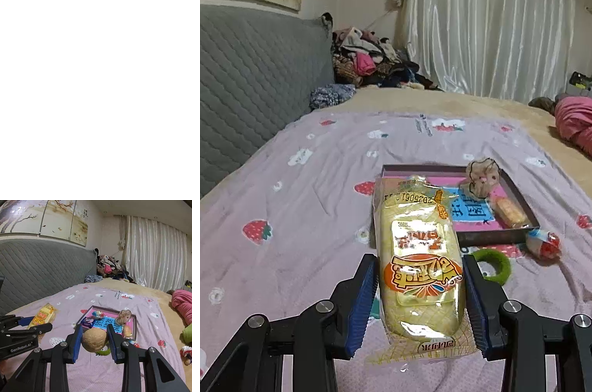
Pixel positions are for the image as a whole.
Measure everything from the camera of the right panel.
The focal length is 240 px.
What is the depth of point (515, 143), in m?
0.820
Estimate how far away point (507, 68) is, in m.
2.447
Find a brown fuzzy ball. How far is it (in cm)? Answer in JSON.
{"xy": [482, 177], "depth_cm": 53.2}
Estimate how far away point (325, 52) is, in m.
1.348
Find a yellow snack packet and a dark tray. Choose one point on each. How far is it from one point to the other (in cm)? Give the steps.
Yellow snack packet: at (413, 228), depth ≈ 11.5 cm
Dark tray: at (495, 233), depth ≈ 40.9 cm
Difference across the image ≈ 14.3 cm
Depth difference = 40.9 - 11.5 = 29.4 cm
Distance = √(difference across the image² + depth difference²) = √(14.3² + 29.4²) = 32.7 cm
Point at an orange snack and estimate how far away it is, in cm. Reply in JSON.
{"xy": [508, 210], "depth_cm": 45.4}
